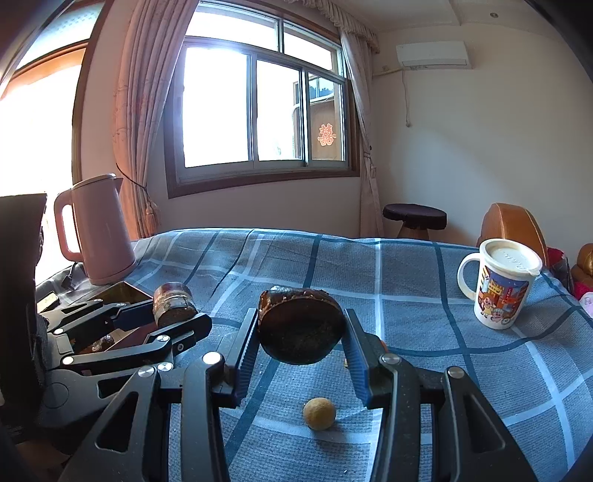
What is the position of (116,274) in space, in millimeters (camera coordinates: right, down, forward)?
(-396, 42, 375)

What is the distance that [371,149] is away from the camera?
7.062 feet

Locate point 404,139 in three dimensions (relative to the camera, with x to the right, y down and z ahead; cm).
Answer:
(111.4, -123.0, 200.0)

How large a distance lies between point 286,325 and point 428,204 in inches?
96.06

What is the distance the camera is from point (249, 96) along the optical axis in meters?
1.267

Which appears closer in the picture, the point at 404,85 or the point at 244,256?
the point at 244,256

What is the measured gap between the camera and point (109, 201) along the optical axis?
1.140 ft

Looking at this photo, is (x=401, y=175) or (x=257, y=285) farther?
(x=401, y=175)

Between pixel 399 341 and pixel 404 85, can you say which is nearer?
pixel 399 341

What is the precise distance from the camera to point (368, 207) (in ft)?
7.468

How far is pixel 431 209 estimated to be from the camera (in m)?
1.817

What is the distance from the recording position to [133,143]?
2.494 ft

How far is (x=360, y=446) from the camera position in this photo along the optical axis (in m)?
0.117

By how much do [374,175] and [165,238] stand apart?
219.3 centimetres

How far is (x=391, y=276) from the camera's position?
319 millimetres

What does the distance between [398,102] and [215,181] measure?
2.073m

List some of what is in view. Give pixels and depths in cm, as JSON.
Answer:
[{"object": "dark fruit", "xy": [302, 326], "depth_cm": 9.9}]

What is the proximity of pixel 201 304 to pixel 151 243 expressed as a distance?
0.976ft
